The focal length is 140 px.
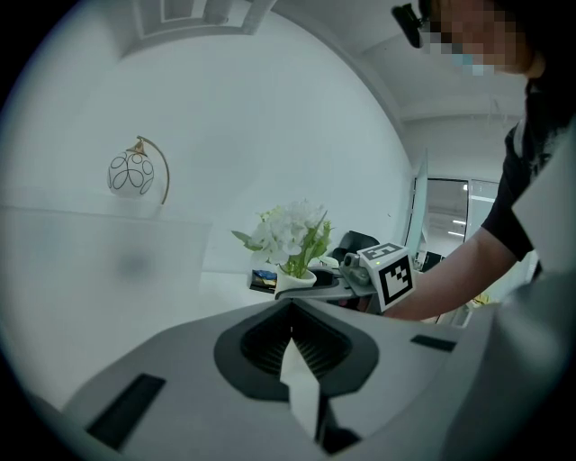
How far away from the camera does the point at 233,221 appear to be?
51.0cm

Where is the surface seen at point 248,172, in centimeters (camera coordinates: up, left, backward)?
(23.3, 15.7, -50.2)

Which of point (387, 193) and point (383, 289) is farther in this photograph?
point (387, 193)

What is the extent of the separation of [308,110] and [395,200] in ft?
4.591

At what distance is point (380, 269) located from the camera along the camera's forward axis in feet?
0.474

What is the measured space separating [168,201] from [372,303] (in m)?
0.599

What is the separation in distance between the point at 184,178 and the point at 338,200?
787 mm

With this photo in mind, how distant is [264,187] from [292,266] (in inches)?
17.81

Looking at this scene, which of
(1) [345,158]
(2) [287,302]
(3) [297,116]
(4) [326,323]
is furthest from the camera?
(1) [345,158]

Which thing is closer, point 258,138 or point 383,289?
point 383,289

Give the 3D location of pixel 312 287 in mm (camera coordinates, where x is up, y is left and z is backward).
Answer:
(-76, -32, -173)

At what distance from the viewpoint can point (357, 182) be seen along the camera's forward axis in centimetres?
87.4

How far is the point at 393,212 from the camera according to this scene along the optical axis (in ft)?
4.393

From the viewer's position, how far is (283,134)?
541 mm

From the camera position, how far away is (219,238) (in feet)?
1.616

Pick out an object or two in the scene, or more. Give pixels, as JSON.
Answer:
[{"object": "flowers", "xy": [290, 235]}]

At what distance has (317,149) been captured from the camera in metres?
0.648

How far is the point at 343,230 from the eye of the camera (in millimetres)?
870
